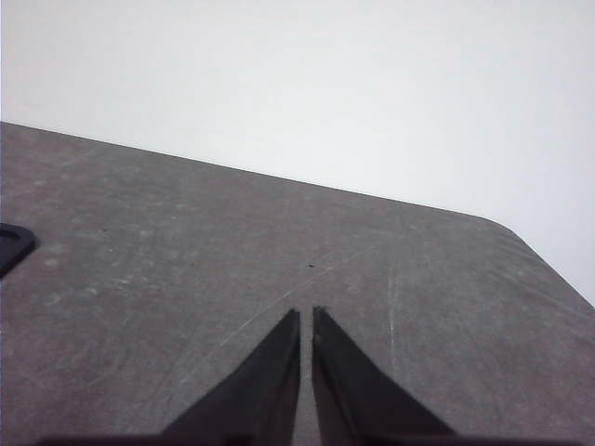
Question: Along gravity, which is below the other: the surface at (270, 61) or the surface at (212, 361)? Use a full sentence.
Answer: Of the surface at (270, 61) and the surface at (212, 361), the surface at (212, 361) is lower.

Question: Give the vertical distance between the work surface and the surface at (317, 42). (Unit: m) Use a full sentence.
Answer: Relative to the work surface, the height of the surface at (317, 42) is 0.224m.

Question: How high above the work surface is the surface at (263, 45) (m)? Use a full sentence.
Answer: Relative to the work surface, the height of the surface at (263, 45) is 0.203m.

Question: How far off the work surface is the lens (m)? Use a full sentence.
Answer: The camera is 0.235m above the work surface.

